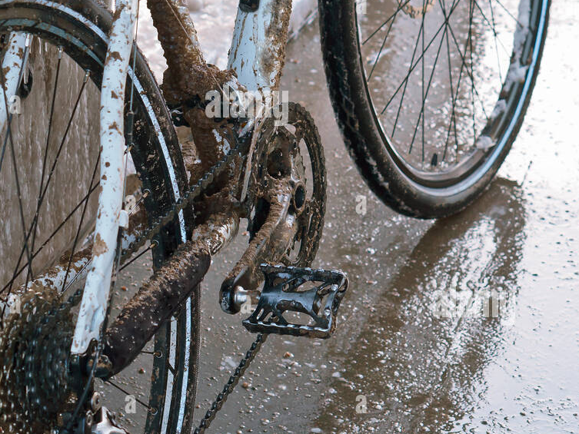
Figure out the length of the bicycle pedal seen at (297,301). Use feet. Roughly 0.4 ft.
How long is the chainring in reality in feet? I'd say 0.6 ft.
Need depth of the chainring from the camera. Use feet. Around 5.7 ft.
